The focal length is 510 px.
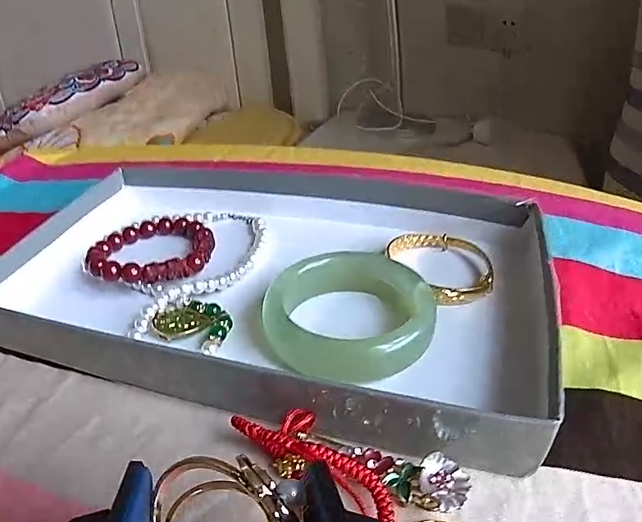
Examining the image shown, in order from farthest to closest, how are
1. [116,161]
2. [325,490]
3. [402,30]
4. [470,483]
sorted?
[402,30], [116,161], [470,483], [325,490]

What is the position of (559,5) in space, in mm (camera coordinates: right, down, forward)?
(496, -527, 845)

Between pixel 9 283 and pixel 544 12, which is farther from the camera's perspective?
pixel 544 12

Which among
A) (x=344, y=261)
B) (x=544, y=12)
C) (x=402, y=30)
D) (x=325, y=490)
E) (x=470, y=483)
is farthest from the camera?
(x=402, y=30)

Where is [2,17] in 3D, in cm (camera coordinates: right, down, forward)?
(-90.8, -80.4, 119.7)

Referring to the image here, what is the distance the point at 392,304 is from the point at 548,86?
0.920 meters

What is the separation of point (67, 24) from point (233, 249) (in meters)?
1.248

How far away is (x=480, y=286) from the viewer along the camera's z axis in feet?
0.821

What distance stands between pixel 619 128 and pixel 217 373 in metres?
0.784

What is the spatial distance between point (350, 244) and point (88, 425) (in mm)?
178

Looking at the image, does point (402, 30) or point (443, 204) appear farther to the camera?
point (402, 30)

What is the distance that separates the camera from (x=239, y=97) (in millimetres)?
1151

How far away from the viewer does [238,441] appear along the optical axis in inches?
7.19

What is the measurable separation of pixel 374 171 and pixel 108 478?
0.309m

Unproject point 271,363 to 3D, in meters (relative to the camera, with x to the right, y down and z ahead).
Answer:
(-0.021, 0.044, 0.215)

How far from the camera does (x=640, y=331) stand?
23.3 centimetres

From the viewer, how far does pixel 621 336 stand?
0.231 metres

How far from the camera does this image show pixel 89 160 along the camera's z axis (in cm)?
49.0

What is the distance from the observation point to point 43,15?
3.806 feet

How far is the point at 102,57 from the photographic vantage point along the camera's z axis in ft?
3.893

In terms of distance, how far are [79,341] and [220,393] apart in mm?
69

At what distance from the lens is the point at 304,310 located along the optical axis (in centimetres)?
24.7
